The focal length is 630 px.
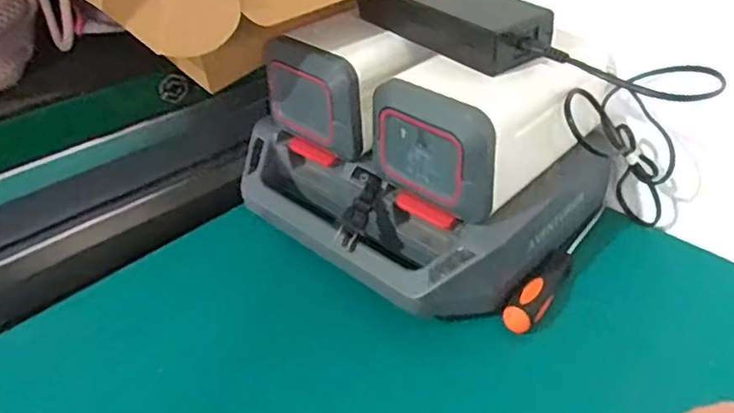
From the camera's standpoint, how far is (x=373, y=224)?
0.533 metres

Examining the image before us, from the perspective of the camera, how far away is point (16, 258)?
2.002 ft

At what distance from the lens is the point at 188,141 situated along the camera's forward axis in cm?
67.3

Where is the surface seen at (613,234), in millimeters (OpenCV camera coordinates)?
(227, 26, 564)

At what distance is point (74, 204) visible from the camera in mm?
629

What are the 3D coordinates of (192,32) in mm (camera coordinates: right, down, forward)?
(-145, -146, 536)

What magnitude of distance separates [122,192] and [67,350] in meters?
0.163

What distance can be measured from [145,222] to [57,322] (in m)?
0.148

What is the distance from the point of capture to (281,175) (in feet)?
1.986

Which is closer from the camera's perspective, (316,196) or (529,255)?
(529,255)

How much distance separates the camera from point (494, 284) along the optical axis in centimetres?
47.9

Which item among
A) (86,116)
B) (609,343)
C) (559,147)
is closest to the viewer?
(559,147)

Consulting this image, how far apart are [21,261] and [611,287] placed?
54.1 cm

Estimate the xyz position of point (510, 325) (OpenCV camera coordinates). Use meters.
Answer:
(0.110, 0.090, 0.481)

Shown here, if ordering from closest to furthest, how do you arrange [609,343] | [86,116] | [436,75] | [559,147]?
[436,75]
[559,147]
[609,343]
[86,116]

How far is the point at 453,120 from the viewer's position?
444 mm

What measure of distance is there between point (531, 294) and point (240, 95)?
1.226ft

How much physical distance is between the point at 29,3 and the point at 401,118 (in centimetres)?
38.9

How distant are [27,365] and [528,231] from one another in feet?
1.339

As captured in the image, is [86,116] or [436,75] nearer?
[436,75]

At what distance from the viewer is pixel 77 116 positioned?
2.079ft

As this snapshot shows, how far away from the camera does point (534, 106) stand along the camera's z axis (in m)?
0.457
